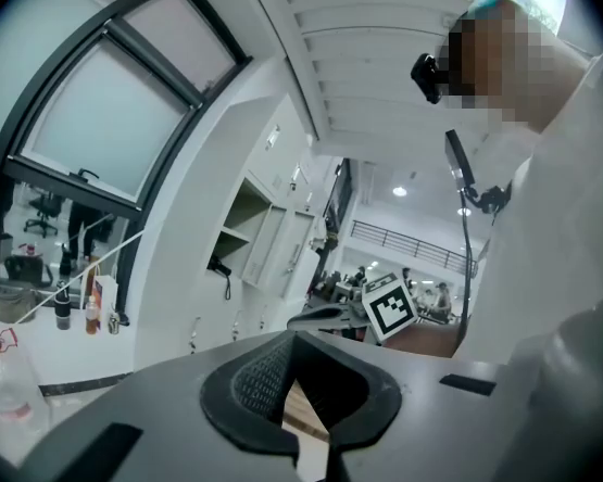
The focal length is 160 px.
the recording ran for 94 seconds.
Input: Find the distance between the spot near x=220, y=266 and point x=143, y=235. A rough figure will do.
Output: About 61 centimetres apart.
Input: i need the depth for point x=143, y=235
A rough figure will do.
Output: Estimated at 75 centimetres.
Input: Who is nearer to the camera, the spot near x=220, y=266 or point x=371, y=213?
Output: The spot near x=220, y=266 is closer.
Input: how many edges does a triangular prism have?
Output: a triangular prism has nine edges.
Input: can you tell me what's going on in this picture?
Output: it's a wide, curved view of a bright indoor room with pale cabinets, a window on the left, a person close by on the right with their face blurred, and black gripper jaws at the bottom.
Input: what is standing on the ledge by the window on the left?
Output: a few small bottles and other small items are standing on the ledge by the window.
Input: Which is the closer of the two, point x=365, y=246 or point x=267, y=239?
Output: I'd say point x=267, y=239.
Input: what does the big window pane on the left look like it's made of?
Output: frosted glass
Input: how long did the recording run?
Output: it ran for 94 seconds.
